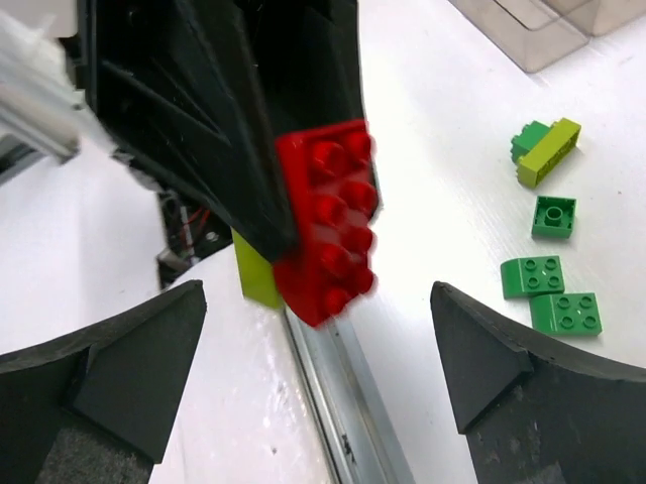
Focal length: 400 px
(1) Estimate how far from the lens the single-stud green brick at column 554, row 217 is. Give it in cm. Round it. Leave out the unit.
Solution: 36
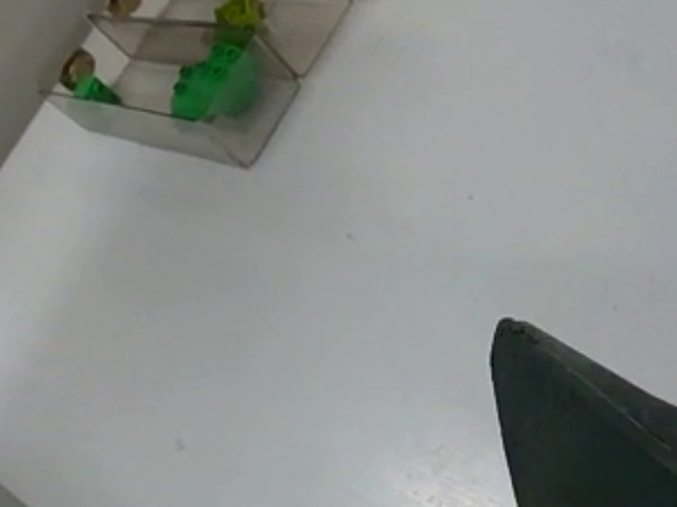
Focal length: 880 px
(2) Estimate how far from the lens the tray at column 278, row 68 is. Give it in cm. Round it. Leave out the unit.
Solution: 63
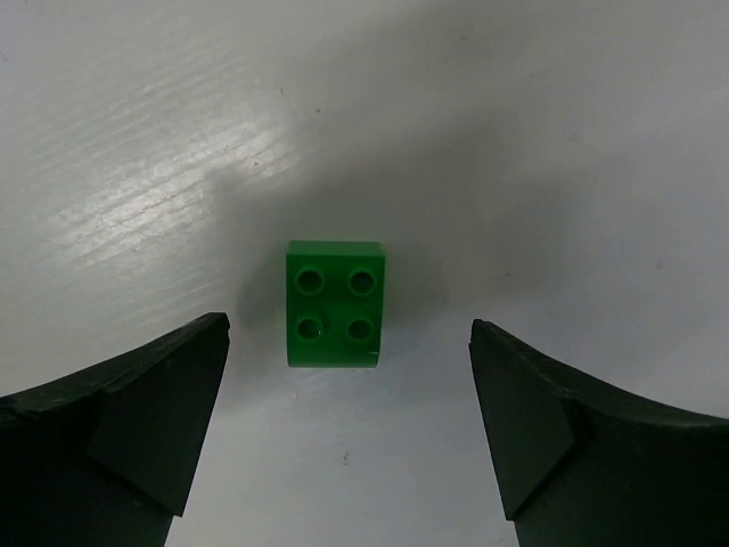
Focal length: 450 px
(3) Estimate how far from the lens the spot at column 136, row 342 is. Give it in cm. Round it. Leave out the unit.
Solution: 16
